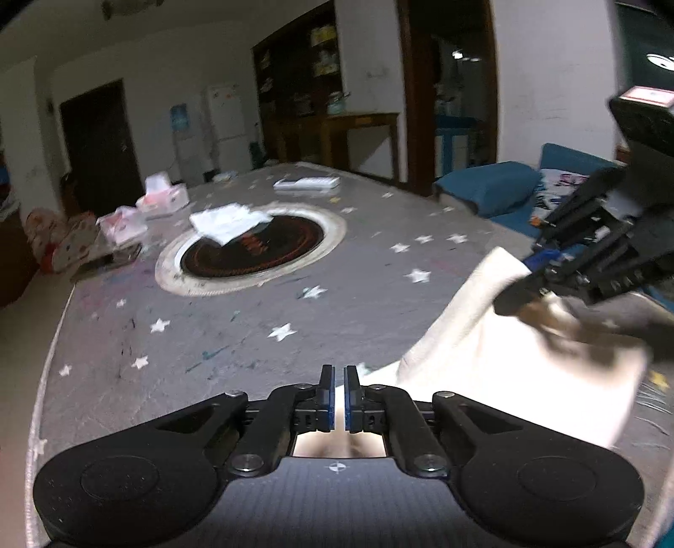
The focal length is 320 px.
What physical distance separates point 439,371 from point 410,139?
253.5cm

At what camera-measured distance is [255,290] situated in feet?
1.156

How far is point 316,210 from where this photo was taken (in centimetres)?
56.8

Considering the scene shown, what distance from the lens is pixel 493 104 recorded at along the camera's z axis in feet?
5.035

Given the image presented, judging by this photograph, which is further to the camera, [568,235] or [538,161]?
[538,161]

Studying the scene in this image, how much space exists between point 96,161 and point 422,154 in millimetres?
4230

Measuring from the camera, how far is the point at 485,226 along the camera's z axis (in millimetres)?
458

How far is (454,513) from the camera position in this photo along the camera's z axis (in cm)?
4.4

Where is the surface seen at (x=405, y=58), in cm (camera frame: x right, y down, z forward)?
(52.3, -186.9, 189.5)

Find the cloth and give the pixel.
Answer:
[505, 358]

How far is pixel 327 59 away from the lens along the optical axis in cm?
265.5

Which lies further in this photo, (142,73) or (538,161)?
(142,73)

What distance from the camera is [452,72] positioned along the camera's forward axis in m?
2.870

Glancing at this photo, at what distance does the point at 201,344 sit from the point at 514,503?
0.291m

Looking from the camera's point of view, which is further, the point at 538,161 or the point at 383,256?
the point at 538,161

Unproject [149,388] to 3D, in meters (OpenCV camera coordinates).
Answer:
(-0.170, 0.082, 0.235)

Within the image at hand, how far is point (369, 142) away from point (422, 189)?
69.4 centimetres

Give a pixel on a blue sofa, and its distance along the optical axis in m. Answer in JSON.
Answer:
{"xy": [484, 189], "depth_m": 1.141}

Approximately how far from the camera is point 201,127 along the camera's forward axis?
3785 mm
